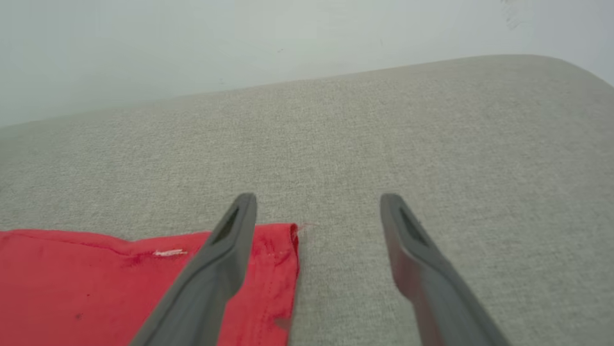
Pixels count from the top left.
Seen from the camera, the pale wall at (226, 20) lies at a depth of 47 cm.
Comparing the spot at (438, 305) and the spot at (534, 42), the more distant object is the spot at (534, 42).
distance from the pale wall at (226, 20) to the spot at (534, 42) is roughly 49 cm
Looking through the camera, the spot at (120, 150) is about 29 cm away.
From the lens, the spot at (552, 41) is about 49 cm away.
